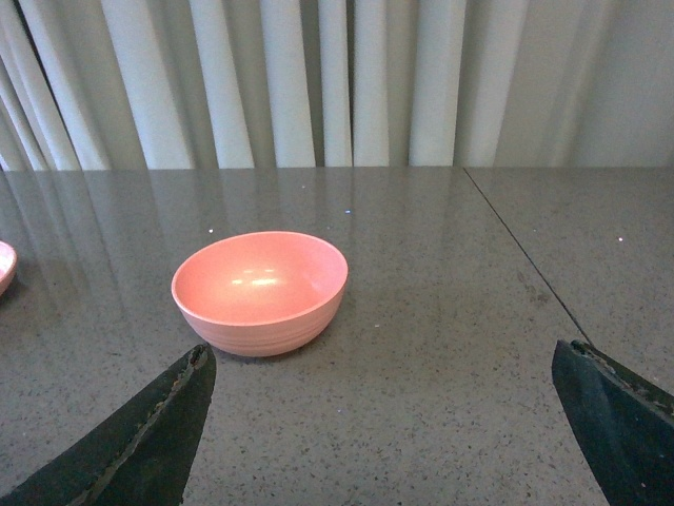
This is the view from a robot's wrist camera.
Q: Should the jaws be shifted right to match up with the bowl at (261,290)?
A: no
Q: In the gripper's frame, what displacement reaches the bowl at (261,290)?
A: left by 3.2 inches, then down by 6.2 inches, then forward by 10.1 inches
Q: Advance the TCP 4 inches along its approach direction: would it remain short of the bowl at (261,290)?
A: yes
